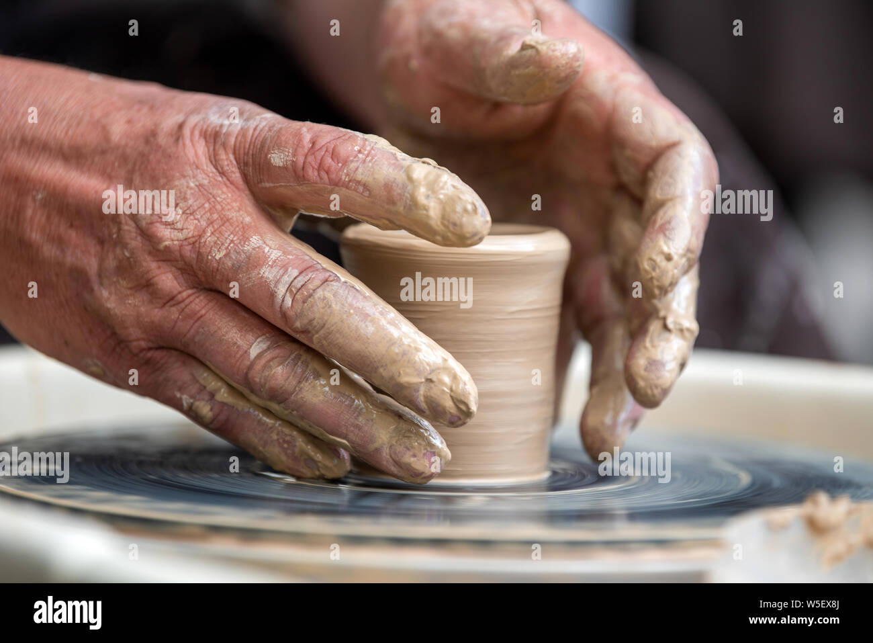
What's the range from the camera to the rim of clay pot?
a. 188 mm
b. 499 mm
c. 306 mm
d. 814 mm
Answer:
b
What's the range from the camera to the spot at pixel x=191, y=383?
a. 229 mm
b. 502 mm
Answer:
b
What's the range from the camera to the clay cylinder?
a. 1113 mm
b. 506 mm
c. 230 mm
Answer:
b
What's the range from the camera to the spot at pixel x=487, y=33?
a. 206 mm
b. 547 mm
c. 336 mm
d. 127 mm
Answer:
b
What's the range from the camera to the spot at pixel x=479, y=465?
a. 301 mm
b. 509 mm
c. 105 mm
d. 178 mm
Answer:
b
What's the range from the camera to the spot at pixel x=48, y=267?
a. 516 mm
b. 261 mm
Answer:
a
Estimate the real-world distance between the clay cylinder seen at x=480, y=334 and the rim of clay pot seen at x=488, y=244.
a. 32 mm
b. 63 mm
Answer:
a
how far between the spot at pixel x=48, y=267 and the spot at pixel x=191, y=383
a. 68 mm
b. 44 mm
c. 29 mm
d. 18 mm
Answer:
a
